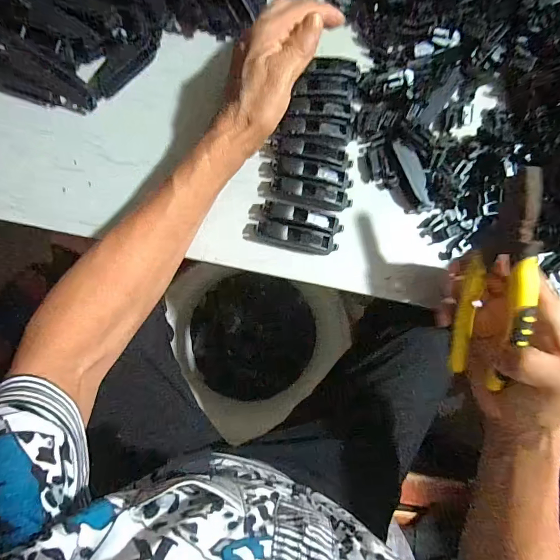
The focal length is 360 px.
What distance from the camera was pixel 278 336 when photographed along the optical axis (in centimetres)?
82.4

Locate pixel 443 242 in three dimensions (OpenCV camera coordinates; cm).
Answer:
(15.3, -3.5, 33.9)

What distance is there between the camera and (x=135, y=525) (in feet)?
0.689

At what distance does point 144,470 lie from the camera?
0.405 metres

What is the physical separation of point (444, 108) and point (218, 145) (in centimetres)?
22.6

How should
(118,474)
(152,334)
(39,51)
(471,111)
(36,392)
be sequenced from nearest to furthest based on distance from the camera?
(36,392) → (39,51) → (471,111) → (118,474) → (152,334)

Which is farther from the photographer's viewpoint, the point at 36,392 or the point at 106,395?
the point at 106,395

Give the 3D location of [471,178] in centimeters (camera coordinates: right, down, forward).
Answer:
(17.8, -9.4, 33.6)

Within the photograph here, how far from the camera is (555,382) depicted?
0.744 ft

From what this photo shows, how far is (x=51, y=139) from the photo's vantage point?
0.329m

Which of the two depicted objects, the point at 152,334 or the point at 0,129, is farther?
the point at 152,334

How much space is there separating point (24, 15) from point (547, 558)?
0.598 meters

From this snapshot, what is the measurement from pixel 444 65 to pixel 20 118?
389mm

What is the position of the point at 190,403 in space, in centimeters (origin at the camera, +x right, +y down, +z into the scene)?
(-11.5, 16.0, 46.8)

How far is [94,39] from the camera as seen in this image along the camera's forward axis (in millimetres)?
309

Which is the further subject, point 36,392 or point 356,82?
point 356,82

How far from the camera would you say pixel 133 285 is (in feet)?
0.880

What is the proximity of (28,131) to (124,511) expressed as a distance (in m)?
0.324

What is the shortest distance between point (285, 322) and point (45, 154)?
1.911 ft

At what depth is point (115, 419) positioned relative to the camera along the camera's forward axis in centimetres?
39.9

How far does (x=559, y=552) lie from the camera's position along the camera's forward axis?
0.281 metres

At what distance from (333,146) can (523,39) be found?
0.646 feet

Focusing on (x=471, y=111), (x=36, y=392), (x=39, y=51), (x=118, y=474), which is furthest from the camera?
(x=118, y=474)
